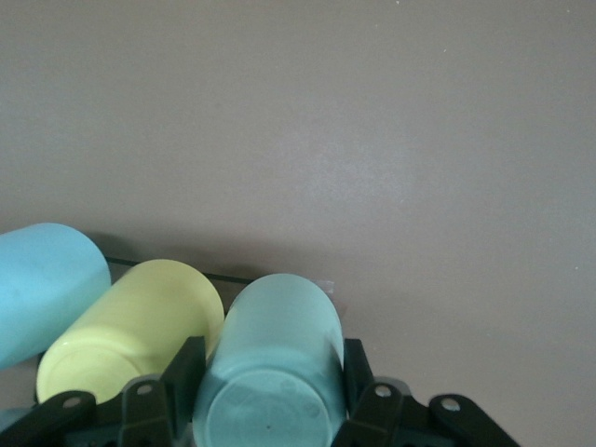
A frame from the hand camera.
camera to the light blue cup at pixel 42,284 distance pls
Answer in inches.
7.2 inches.

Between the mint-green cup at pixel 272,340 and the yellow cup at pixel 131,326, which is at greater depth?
The yellow cup.

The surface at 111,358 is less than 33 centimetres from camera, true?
Yes.

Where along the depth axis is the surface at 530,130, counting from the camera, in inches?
12.5 inches.

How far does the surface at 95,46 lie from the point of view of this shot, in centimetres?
29.8 centimetres.

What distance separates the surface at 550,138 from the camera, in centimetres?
31.8 centimetres.

